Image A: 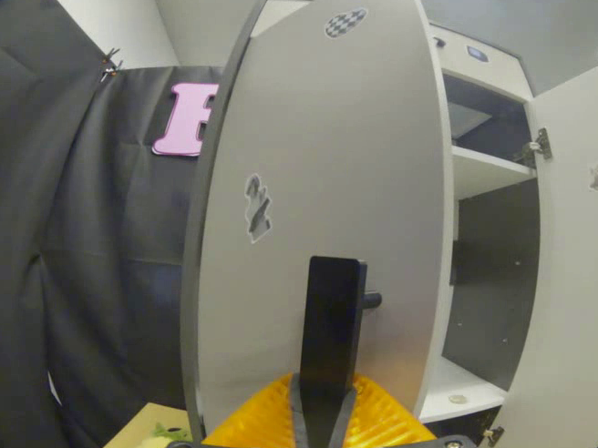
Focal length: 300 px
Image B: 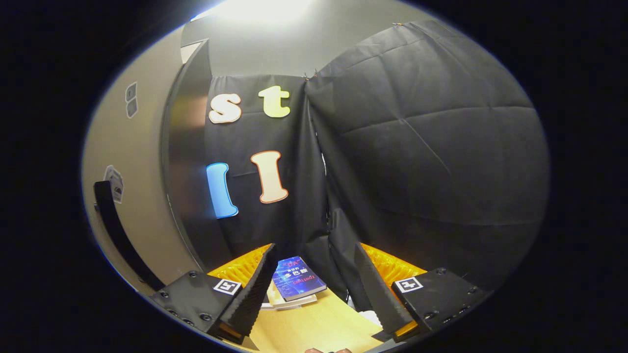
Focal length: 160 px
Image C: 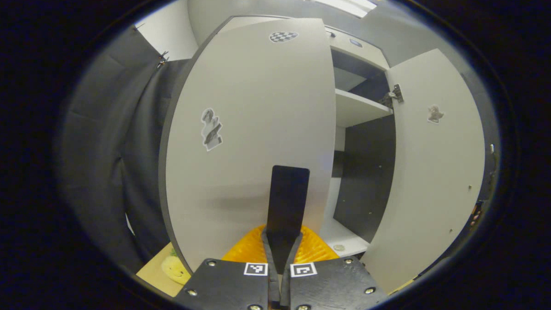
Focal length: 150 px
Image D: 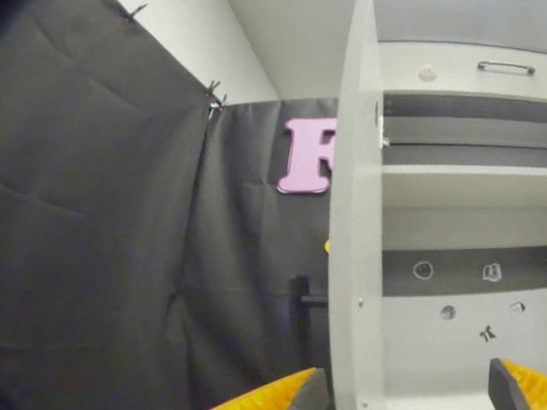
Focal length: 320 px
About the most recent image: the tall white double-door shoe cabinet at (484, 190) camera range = 242 millimetres.
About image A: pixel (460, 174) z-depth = 228 millimetres.
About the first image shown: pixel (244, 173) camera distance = 146 millimetres.
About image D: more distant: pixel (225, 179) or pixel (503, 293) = Pixel (225, 179).
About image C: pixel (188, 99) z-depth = 106 millimetres.
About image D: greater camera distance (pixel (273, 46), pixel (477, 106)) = Pixel (273, 46).
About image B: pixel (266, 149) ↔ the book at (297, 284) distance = 762 millimetres.
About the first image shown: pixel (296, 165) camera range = 126 millimetres.
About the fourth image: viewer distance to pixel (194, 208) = 533 millimetres.
